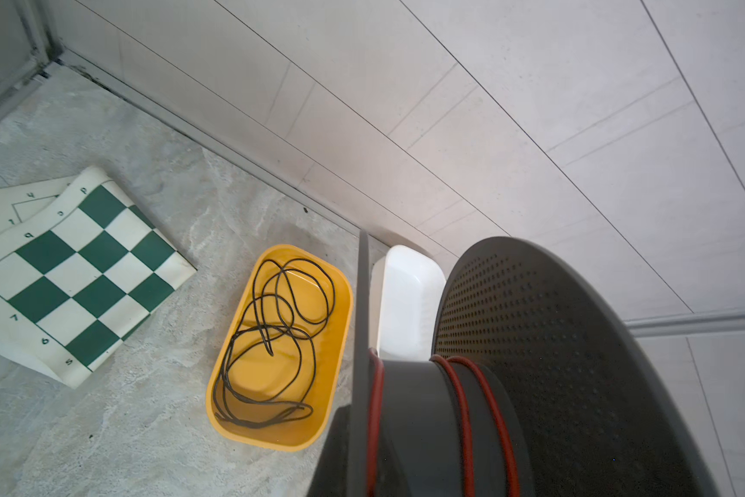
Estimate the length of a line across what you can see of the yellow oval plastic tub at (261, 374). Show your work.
True span ≈ 16.3 cm
Edges: (229, 332), (339, 366)
Apparent span = √((339 - 229)² + (366 - 332)²) = 115 px
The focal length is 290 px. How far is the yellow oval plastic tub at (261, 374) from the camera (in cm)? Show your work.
Depth = focal length · true span / apparent span = 290 · 16.3 / 115 = 41.1 cm
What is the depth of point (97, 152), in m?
0.395
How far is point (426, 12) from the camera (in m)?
0.298
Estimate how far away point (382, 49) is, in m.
0.337
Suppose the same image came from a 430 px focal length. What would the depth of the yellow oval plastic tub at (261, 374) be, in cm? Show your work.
Depth = focal length · true span / apparent span = 430 · 16.3 / 115 = 60.9 cm
